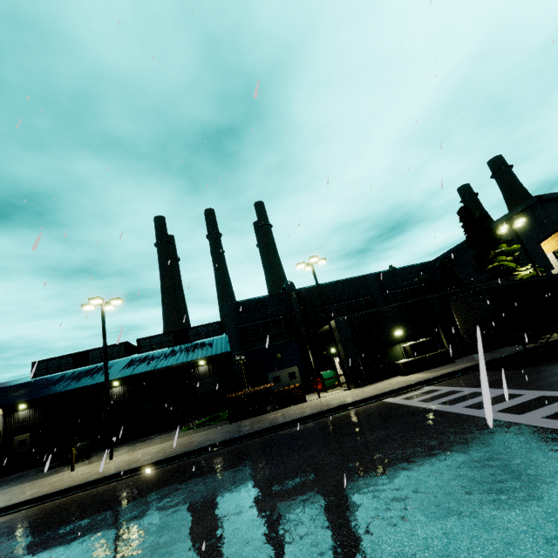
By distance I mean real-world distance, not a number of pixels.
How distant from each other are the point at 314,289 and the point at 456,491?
82.9ft

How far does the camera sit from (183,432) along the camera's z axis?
21.2 meters

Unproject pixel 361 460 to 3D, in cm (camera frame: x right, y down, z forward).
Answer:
(223, 492, 755)

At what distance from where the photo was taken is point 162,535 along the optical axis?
629 cm

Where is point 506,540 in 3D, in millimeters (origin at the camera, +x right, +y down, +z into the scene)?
(3005, 3466, 3691)

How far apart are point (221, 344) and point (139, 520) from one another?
23718 millimetres

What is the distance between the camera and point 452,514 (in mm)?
4465

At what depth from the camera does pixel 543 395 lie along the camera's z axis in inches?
351

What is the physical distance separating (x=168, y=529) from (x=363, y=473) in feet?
15.6

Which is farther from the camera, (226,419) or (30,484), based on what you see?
(226,419)

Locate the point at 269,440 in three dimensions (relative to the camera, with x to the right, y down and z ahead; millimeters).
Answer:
(-406, 7169, 12367)

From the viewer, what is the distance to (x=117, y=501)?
9.50 meters

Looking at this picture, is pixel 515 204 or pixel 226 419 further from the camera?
pixel 515 204

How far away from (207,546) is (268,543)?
1368 mm

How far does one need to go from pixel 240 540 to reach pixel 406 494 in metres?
3.30

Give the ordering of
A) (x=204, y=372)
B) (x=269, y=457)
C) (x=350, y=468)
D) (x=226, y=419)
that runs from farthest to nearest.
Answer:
(x=204, y=372)
(x=226, y=419)
(x=269, y=457)
(x=350, y=468)

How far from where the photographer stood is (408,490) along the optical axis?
5504mm

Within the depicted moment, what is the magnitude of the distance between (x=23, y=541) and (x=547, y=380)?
59.0 feet

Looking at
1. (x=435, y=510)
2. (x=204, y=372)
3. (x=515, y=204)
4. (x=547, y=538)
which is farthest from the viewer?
(x=515, y=204)

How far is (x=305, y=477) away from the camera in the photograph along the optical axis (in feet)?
24.4

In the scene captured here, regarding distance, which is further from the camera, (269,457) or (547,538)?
(269,457)

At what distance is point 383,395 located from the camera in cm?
1512

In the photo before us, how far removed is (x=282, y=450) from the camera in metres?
10.4
